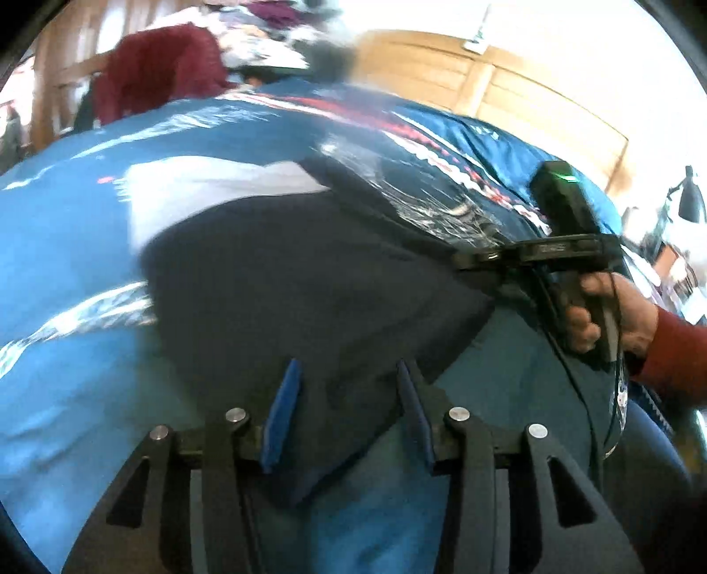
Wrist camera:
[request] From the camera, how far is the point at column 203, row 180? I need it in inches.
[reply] 10.0 inches
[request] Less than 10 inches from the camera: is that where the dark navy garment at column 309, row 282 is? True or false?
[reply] True
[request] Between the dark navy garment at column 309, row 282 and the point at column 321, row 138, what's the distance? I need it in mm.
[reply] 389 millimetres
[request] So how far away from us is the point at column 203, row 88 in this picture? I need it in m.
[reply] 0.826 metres
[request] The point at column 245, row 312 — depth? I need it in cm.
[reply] 16.9 centimetres
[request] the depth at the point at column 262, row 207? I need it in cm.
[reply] 24.4 centimetres
